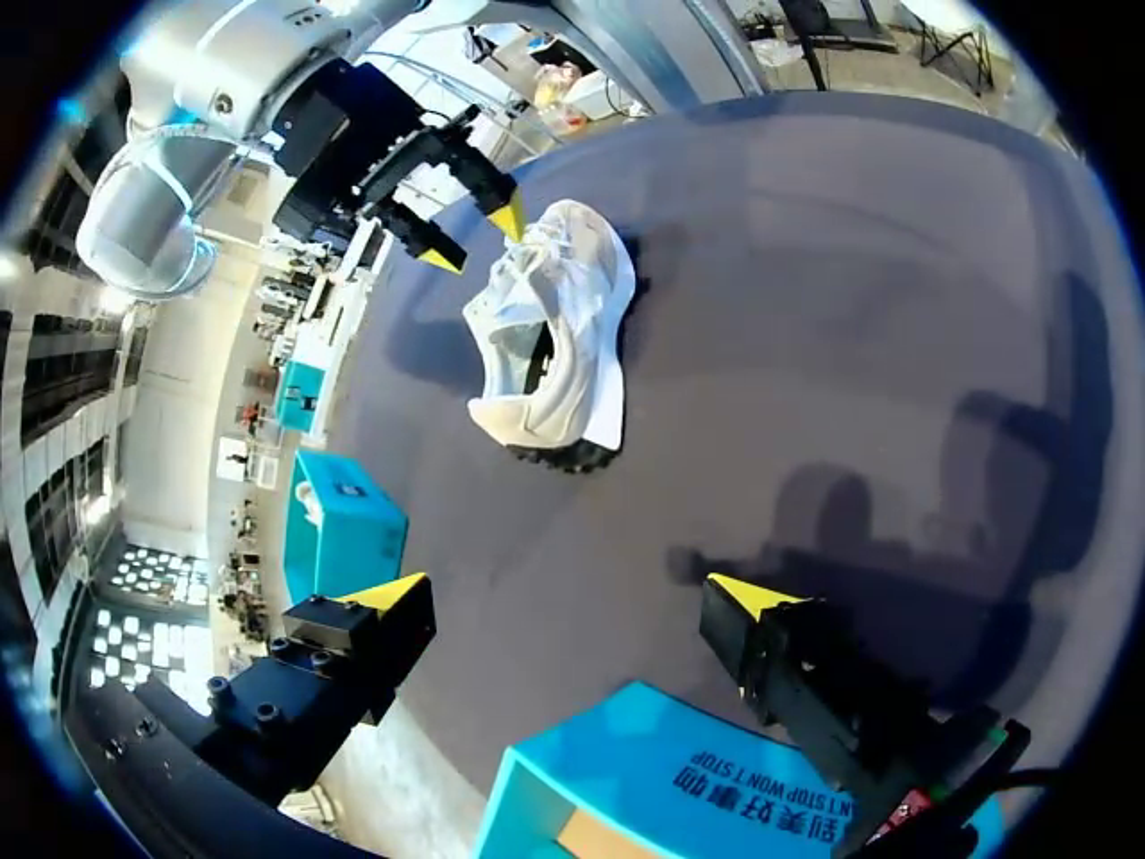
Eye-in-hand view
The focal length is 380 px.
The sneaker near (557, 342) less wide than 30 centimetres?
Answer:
yes
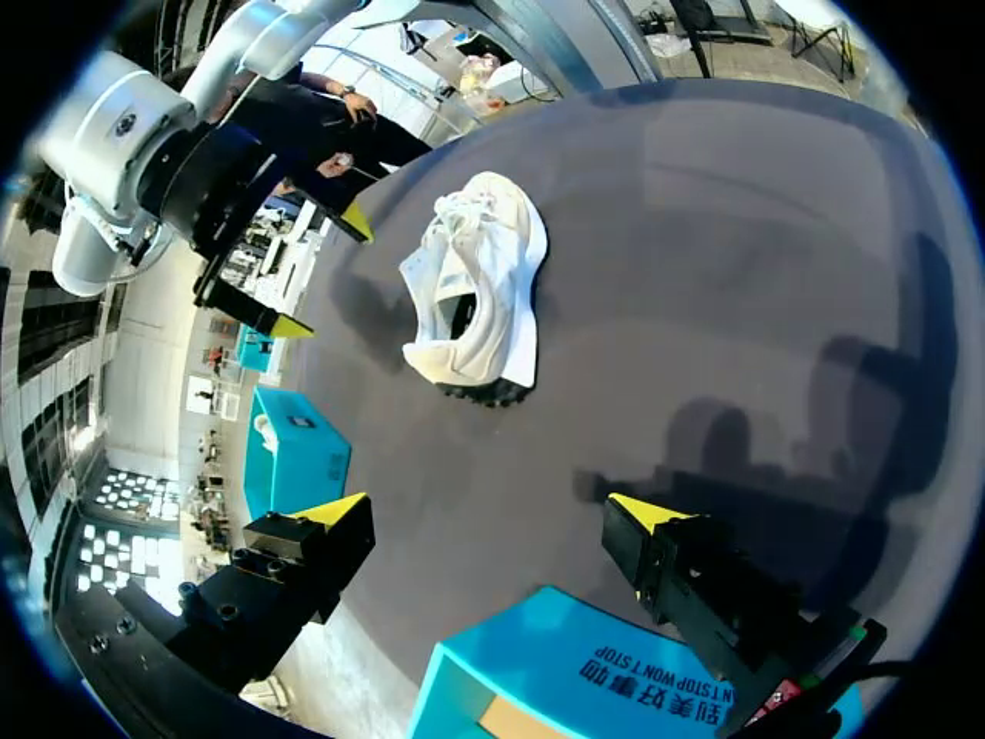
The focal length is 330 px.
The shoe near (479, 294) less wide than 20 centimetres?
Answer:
yes
